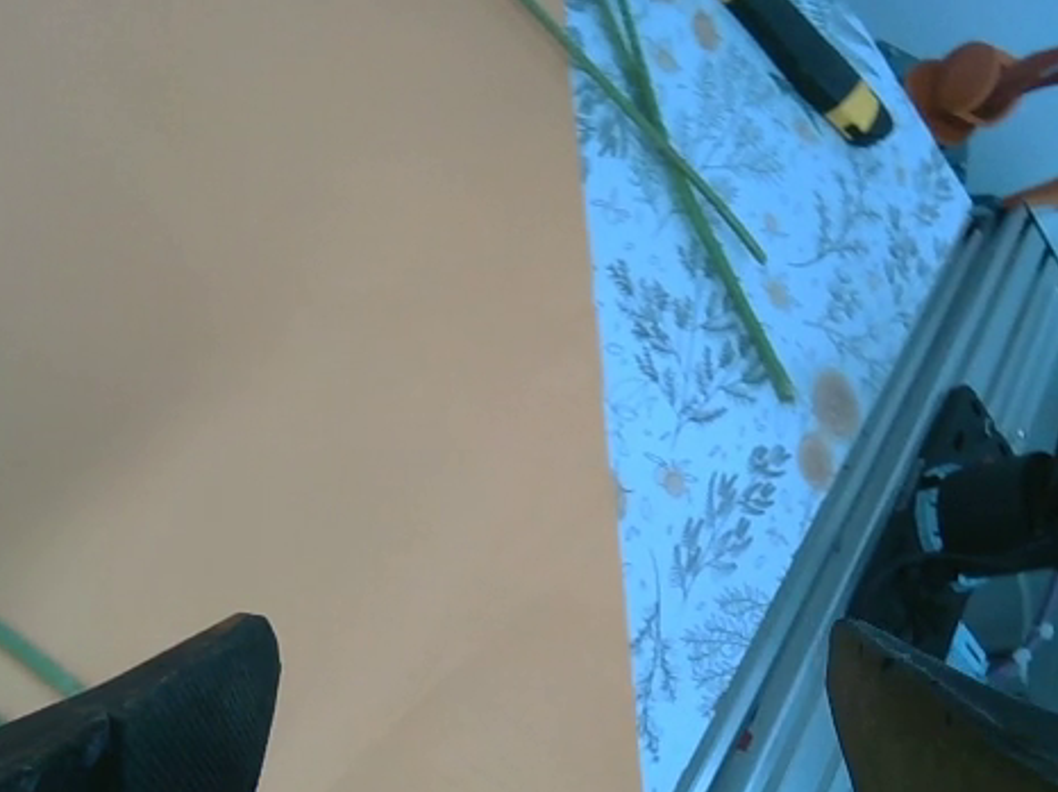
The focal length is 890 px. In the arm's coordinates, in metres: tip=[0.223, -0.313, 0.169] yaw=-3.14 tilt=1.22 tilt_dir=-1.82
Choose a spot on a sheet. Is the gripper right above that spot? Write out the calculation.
Sheet: at (723, 466)
Where the gripper would land: (264, 697)
Gap right in the image ~ 0.205 m
Gap up in the image ~ 0.117 m
Image right, in the arm's axes = (cos(yaw), sin(yaw)) = (cos(-3.14), sin(-3.14)) = (-1.000, -0.002)
Image up, in the arm's axes = (-sin(yaw), cos(yaw)) = (0.002, -1.000)
Move = gap right * image right + gap up * image up = 0.205 * (-1.000, -0.002) + 0.117 * (0.002, -1.000) = (-0.205, -0.117) m
New position = tip + move = (0.223, -0.313) + (-0.205, -0.117) = (0.018, -0.430) m
Distance to move = sqrt((-0.205)**2 + (-0.117)**2) = 0.236 m
Lined up (within 0.02 m)? 0.236 >= 0.02, so no
